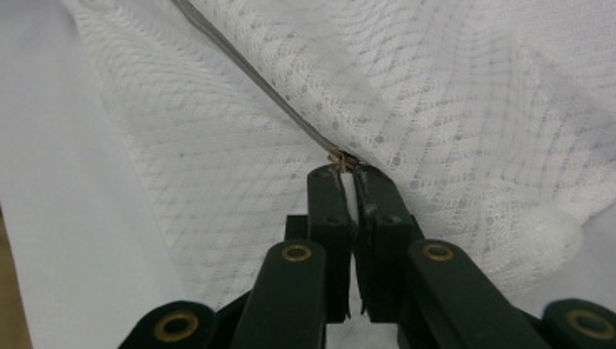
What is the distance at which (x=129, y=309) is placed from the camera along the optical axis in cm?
15.3

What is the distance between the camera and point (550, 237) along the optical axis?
0.09m

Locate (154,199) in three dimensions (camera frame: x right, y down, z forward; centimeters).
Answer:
(-6.3, 1.0, 15.2)

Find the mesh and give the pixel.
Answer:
(474, 94)

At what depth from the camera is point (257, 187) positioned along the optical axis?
0.426 feet

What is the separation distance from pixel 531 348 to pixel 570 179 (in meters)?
0.10

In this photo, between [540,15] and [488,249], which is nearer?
[488,249]

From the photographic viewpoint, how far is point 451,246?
72 mm

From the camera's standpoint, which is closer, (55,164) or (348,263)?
(348,263)

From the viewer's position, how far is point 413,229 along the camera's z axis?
0.270 ft

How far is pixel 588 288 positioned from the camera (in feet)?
0.35

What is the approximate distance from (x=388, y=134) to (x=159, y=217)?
9.7 centimetres

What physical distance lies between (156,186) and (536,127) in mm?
150

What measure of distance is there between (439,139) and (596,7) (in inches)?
3.55

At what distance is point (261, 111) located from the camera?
0.460 ft

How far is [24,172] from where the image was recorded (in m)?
0.20

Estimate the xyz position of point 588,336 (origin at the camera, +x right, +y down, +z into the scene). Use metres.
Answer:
(0.041, 0.024, 0.050)

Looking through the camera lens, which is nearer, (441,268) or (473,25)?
(441,268)
